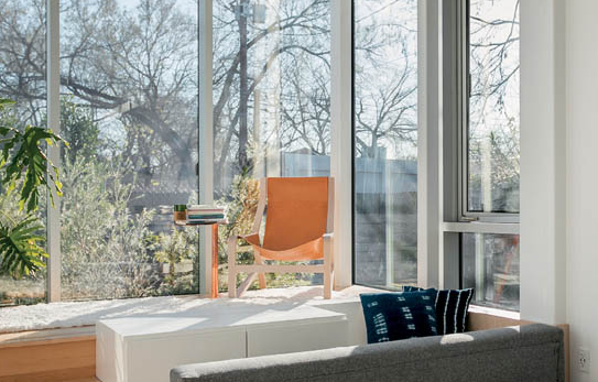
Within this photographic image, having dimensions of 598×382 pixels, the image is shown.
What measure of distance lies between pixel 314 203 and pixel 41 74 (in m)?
1.90

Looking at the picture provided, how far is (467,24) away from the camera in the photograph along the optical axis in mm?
4042

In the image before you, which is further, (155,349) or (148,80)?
(148,80)

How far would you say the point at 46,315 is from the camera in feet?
12.9

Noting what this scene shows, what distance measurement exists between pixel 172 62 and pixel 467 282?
2491mm

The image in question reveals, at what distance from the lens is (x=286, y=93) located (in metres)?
5.10

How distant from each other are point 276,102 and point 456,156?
1.56m

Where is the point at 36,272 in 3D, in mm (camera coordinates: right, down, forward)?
(-1616, 508, 4436)

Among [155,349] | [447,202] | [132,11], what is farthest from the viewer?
[132,11]

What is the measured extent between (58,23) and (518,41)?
285 centimetres

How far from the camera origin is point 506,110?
12.0 feet

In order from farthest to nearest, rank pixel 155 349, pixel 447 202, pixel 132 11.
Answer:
pixel 132 11 → pixel 447 202 → pixel 155 349

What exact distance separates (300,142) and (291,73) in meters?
0.52

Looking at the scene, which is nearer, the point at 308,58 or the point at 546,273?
the point at 546,273

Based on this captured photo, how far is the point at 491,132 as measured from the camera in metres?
3.78

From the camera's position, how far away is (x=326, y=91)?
5166 millimetres

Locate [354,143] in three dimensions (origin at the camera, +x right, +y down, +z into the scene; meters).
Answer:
(0.40, -0.34, 4.96)

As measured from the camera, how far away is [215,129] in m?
4.95

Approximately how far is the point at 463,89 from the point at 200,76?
1870mm

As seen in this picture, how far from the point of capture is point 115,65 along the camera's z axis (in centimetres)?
471

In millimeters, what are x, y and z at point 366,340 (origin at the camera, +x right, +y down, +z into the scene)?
(372, 826, 3779)

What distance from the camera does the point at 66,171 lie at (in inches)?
179
